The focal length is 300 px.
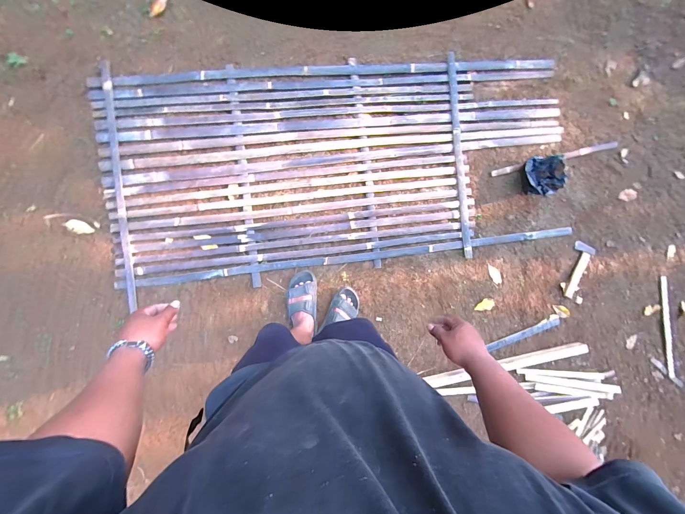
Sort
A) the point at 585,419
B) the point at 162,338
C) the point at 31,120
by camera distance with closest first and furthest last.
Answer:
1. the point at 162,338
2. the point at 31,120
3. the point at 585,419

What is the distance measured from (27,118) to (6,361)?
2.962 feet

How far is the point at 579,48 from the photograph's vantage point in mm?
1391

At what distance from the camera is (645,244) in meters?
1.440

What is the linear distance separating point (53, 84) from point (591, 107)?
2.235m

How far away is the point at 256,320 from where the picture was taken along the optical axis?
123.5 centimetres

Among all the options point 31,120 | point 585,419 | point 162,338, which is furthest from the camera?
point 585,419

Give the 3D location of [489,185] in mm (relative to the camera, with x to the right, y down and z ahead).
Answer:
(660, -319, 1342)

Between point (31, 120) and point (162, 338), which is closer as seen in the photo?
point (162, 338)

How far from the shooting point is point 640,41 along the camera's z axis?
1411 millimetres

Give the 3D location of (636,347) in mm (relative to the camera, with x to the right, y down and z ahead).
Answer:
(1400, 429, 1423)

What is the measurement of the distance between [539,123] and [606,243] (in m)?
0.652

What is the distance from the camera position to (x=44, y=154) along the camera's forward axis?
109.9 cm

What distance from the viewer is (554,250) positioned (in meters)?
1.372

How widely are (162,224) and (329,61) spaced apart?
36.77 inches

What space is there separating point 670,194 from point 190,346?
7.628 feet

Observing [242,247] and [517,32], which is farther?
[517,32]

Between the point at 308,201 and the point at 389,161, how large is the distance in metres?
0.387

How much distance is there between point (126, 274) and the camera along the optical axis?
1.154m

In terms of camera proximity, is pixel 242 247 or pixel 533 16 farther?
pixel 533 16

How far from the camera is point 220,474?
0.165m

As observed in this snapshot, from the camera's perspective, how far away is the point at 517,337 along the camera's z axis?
4.378 feet

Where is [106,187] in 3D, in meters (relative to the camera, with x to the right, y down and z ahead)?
(-0.878, -0.258, 1.115)
